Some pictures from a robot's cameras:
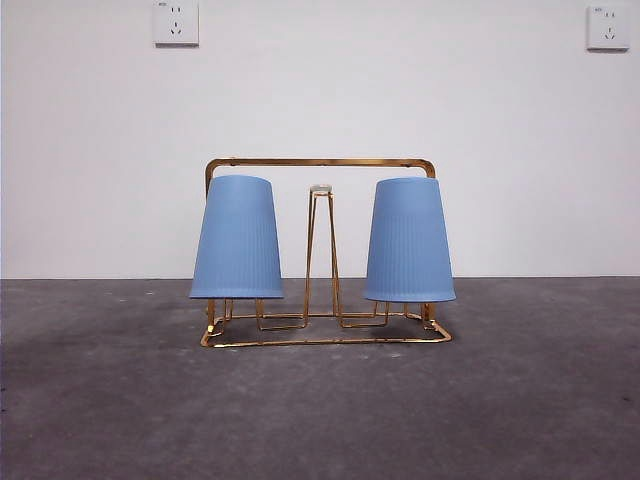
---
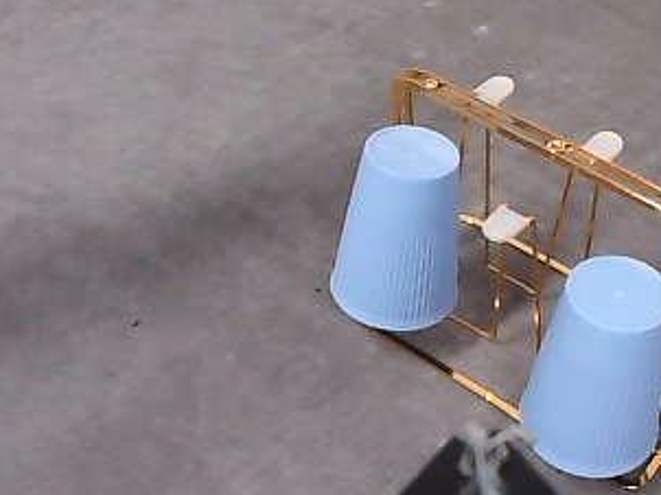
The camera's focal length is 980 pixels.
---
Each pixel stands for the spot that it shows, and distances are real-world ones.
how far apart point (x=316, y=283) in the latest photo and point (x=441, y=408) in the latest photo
5 in.
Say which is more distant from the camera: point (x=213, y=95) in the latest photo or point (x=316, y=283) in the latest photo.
Point (x=213, y=95) in the latest photo.
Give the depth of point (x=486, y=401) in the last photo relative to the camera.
24 in.
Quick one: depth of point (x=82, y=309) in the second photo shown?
27 in.
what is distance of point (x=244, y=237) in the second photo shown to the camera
29 in.
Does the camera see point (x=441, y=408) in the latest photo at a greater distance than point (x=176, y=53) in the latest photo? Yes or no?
No.
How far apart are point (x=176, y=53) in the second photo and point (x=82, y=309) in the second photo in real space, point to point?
11 in.
